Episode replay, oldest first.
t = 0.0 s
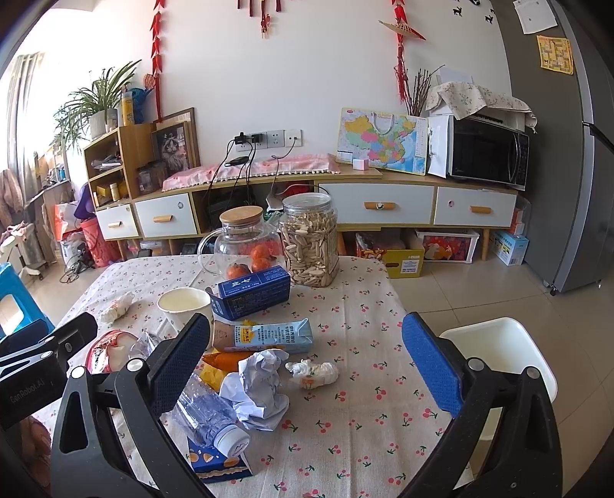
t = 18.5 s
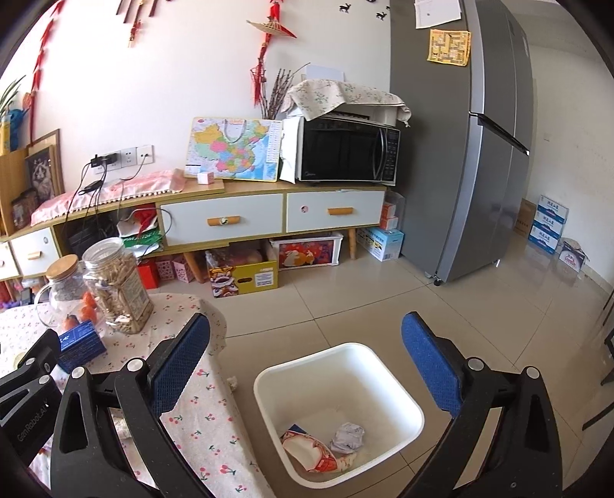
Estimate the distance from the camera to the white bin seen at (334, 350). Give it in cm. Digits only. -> 40.7
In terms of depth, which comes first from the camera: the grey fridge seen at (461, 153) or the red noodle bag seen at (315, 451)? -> red noodle bag
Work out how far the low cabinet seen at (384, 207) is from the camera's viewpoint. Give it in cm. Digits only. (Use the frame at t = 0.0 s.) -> 88.9
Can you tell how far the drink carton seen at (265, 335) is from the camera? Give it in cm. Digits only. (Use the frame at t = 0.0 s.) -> 25.6
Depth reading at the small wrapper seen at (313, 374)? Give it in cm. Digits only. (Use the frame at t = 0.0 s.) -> 23.8
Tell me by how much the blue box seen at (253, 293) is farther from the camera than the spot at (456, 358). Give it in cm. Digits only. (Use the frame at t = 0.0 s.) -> 27.8
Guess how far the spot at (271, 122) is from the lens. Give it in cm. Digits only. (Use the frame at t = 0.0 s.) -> 103.4
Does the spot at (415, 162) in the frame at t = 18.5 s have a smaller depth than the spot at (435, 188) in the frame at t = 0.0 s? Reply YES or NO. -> NO
